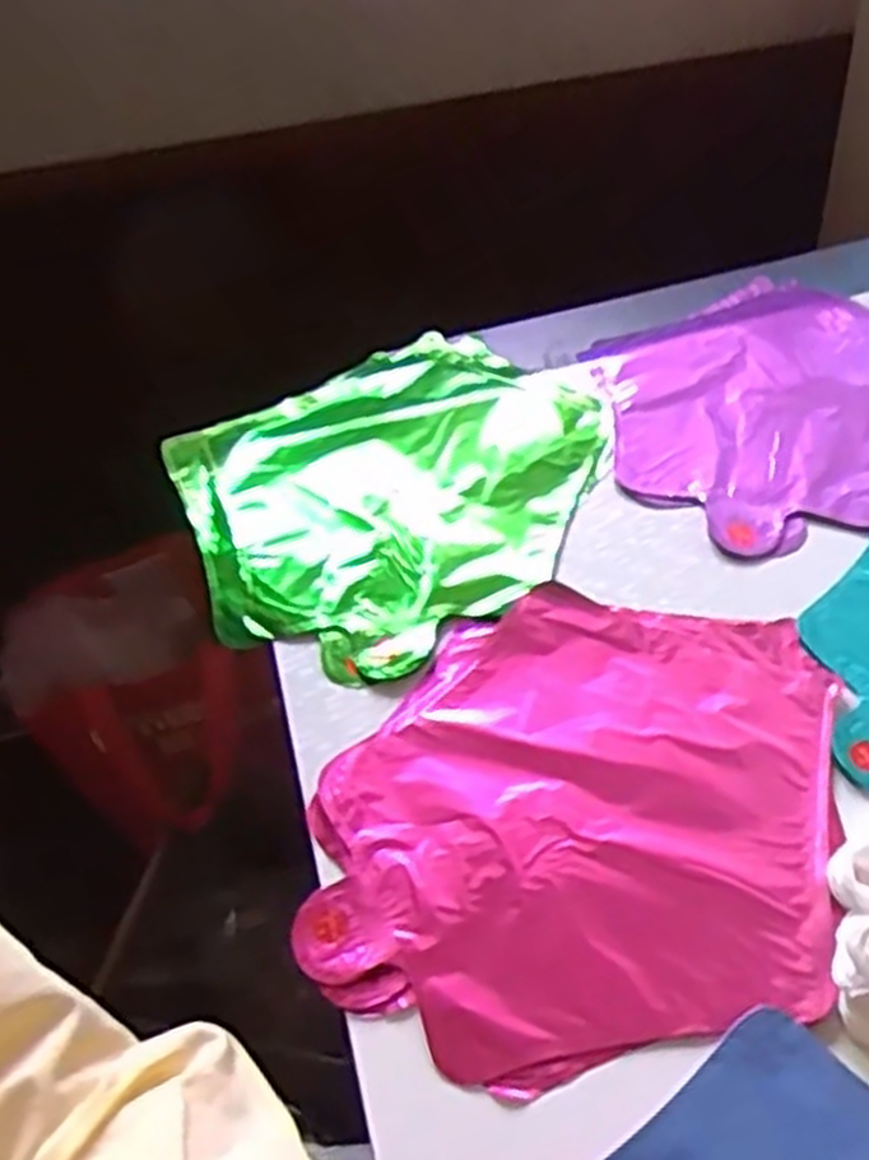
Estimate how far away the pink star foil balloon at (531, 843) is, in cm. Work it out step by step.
Edges: (309, 829), (836, 829)
Real span ≈ 24.3 cm
Span in pixels = 836 − 309 = 527 px
Focal length ≈ 1030 px
Depth = focal length × real span / span in pixels = 1030 × 24.3 / 527 = 47.5 cm
